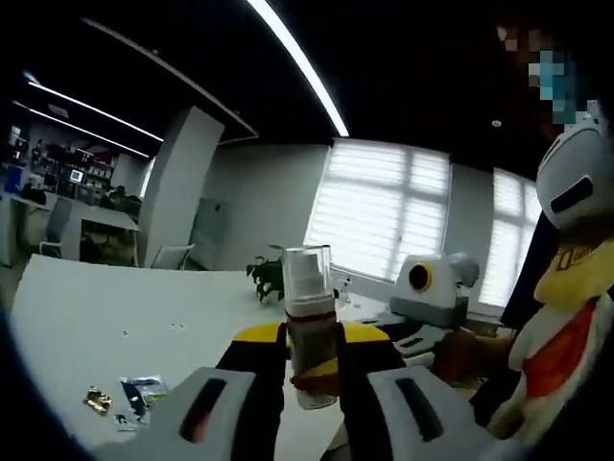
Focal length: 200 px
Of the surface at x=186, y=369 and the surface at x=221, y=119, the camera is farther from the surface at x=221, y=119.
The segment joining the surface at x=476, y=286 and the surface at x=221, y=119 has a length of 4.7 metres.
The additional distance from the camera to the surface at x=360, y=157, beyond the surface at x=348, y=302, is 1.1 metres.
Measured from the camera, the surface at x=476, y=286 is 1.8 metres away.
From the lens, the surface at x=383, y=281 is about 2.3 metres away.
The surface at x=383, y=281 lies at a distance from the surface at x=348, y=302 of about 0.9 metres.
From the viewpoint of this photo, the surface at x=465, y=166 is 2.0 metres away.
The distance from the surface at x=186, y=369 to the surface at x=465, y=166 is 3.2 metres.
